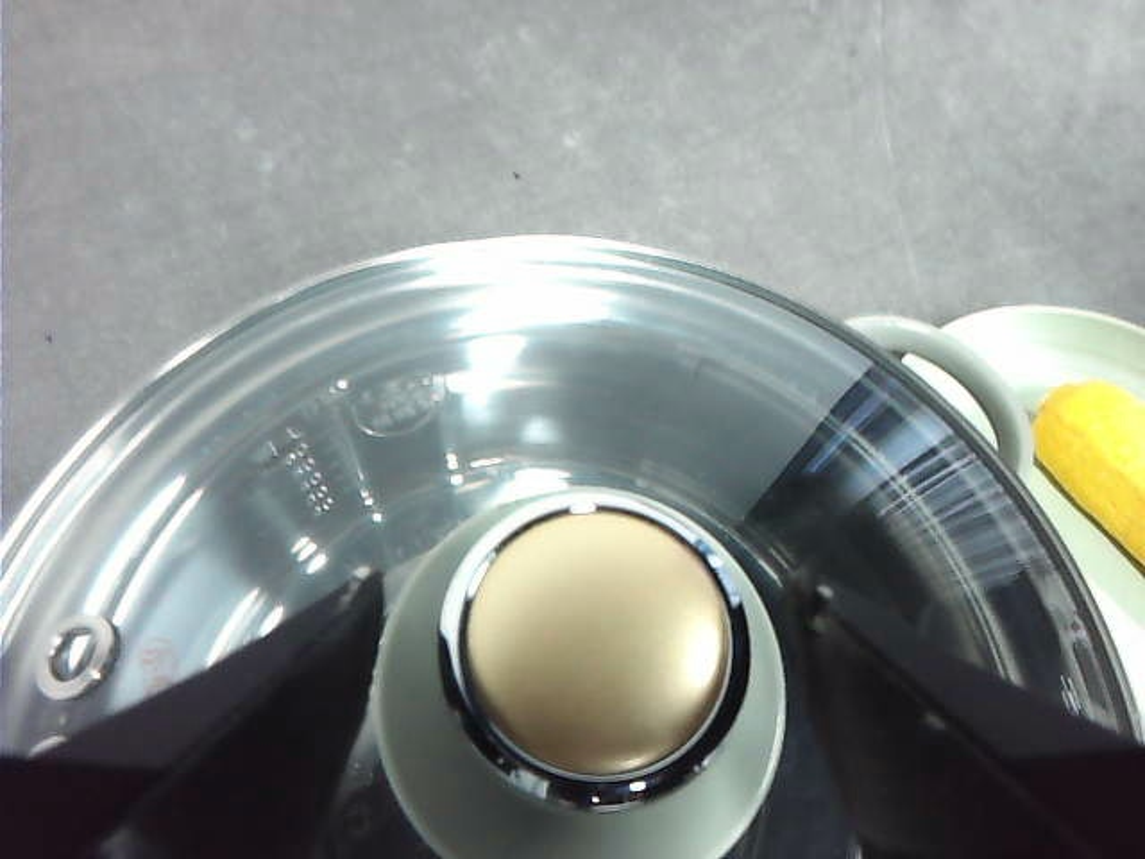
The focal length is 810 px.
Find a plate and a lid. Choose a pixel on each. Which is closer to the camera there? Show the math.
Plate: at (1043, 348), depth ≈ 37.9 cm
Lid: at (426, 392), depth ≈ 22.9 cm
Comparison: 22.9 < 37.9
Closer to the camera: lid
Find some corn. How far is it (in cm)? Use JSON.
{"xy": [1092, 421], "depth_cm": 33.4}
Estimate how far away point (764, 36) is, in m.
0.495
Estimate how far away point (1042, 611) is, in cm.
19.0
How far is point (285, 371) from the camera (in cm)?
21.0
